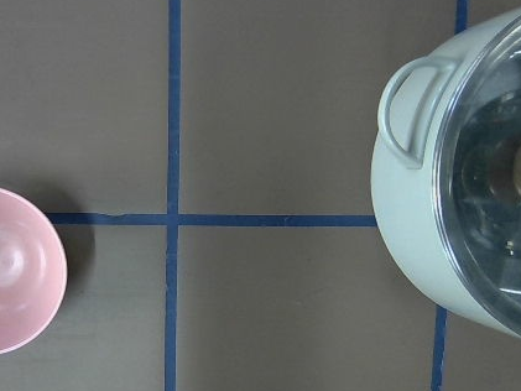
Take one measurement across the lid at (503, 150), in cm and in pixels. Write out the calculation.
True span ≈ 18.9 cm
Edge pixels: (503, 30), (503, 324)
Apparent span = 324 − 30 = 294 px
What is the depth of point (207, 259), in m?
0.50
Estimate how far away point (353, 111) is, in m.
0.49
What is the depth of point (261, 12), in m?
0.48
